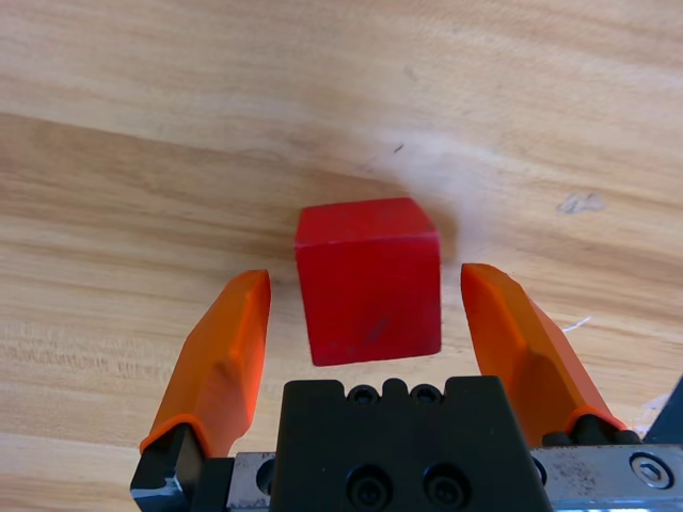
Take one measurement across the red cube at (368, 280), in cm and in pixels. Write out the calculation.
Real size ≈ 3.8 cm
Opposite edges: (301, 288), (439, 273)
Size in pixels = √((439 - 301)² + (288 - 273)²) = 139 px
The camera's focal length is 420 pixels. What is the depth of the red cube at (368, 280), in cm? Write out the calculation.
Distance = focal length · real size / size in pixels = 420 · 3.8 / 139 = 11.5 cm
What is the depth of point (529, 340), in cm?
10.3
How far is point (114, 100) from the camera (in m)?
0.135
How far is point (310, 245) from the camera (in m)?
0.111
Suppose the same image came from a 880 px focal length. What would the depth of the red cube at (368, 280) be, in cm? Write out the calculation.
Distance = focal length · real size / size in pixels = 880 · 3.8 / 139 = 24.1 cm
